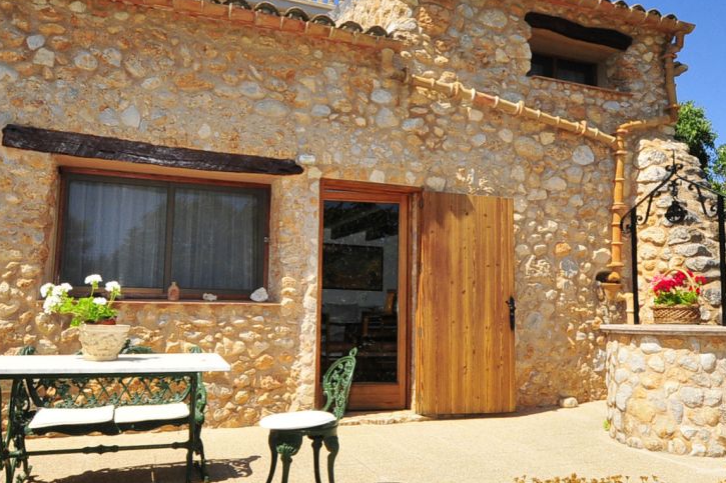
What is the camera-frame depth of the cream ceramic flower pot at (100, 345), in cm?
339.3
